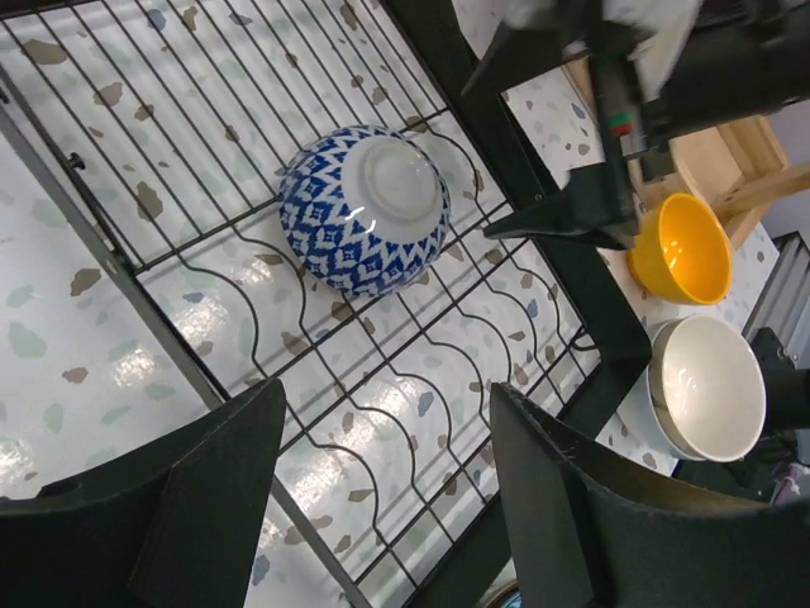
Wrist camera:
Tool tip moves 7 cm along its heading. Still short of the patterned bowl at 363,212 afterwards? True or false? true
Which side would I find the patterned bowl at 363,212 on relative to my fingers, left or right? Left, judging by the image.
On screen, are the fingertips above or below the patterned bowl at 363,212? In the photo, the fingertips are below the patterned bowl at 363,212.
